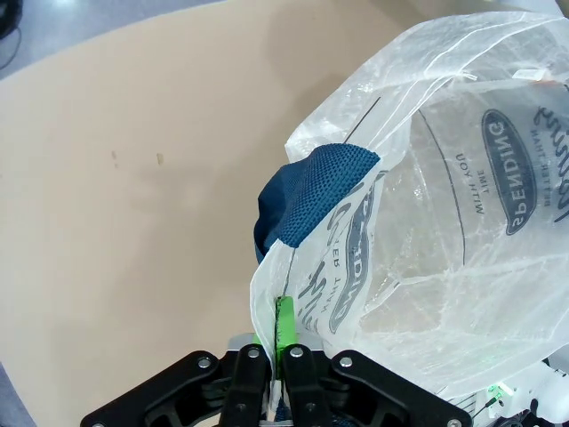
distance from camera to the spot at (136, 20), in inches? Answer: Approximately 13.2 inches
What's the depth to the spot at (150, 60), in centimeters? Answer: Approximately 34.5 centimeters
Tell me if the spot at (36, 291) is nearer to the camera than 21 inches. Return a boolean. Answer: True
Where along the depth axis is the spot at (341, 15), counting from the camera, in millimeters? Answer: Approximately 373 millimeters
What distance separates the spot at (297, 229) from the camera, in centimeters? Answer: Approximately 12.3 centimeters
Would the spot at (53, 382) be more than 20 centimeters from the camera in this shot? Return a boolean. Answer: True
